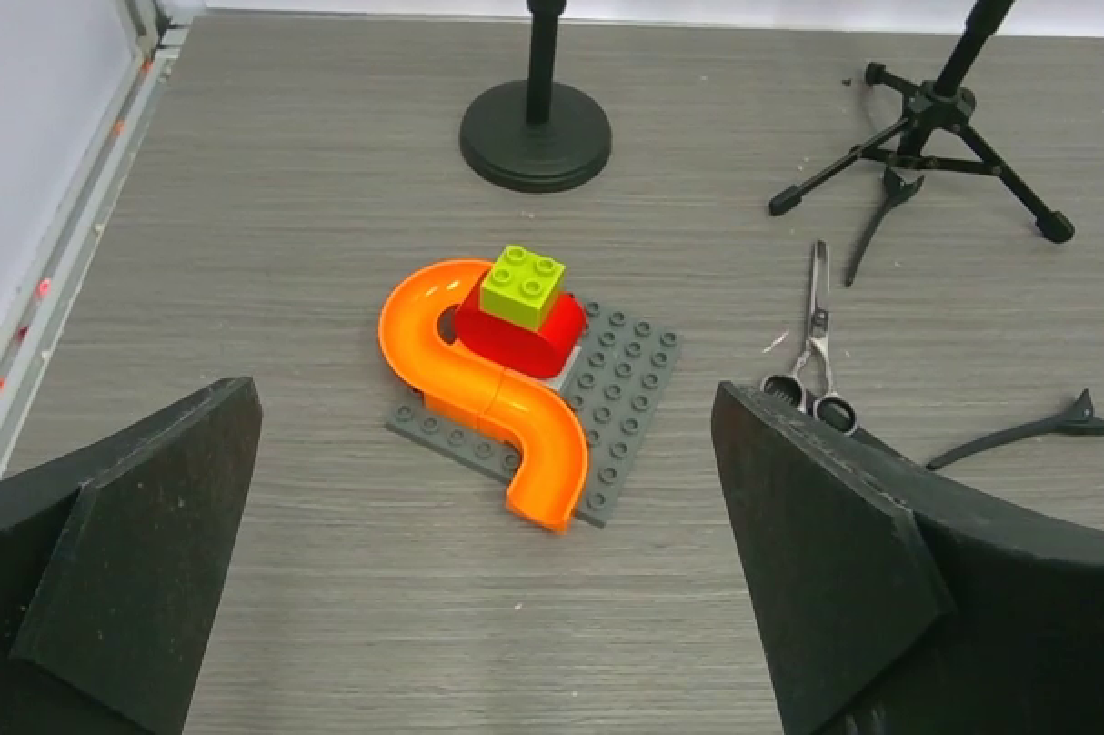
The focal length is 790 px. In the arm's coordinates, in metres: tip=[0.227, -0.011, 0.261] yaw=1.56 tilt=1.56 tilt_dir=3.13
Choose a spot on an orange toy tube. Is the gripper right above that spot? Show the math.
Orange toy tube: pixel (484, 397)
Going straight down, the gripper lands at: (475, 706)
Error right in the picture ≈ 0.003 m
Error up in the picture ≈ 0.140 m
Picture right, in the arm's axes = (cos(yaw), sin(yaw)) = (cos(1.56), sin(1.56)) = (0.011, 1.000)
Picture up, in the arm's axes = (-sin(yaw), cos(yaw)) = (-1.000, 0.011)
Move = error right · picture right + error up · picture up = 0.003 · (0.011, 1.000) + 0.140 · (-1.000, 0.011) = (-0.140, 0.005) m
Target = tip + move = (0.227, -0.011) + (-0.140, 0.005) = (0.087, -0.006) m
Length of the move = √((-0.140)² + 0.005²) = 0.140 m
Lined up (within 0.02 m)? 0.140 ≥ 0.02, so no
